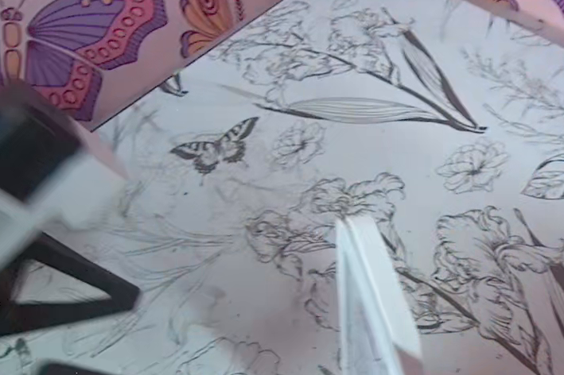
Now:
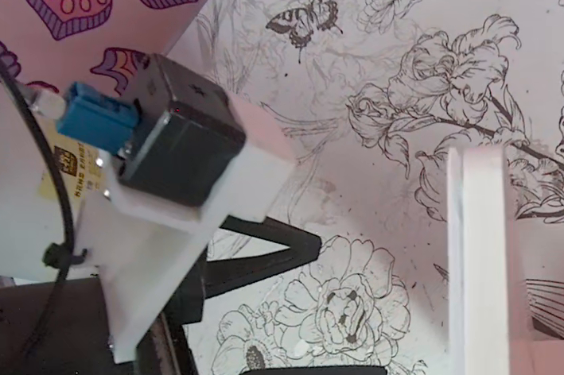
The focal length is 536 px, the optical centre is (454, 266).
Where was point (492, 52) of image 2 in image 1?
[381, 199]
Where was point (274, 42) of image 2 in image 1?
[176, 165]
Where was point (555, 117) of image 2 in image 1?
[431, 252]
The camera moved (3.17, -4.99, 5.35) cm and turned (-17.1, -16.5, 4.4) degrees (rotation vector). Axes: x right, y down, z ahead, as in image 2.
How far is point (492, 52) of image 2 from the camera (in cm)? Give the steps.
Same point in image 1: (381, 199)
Lens distortion: small, but non-square pixels can throw off triangulation
Estimated depth ≈ 38.2 cm
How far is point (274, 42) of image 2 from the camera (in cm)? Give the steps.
Same point in image 1: (176, 165)
Lens distortion: small, but non-square pixels can throw off triangulation
Estimated depth ≈ 48.2 cm
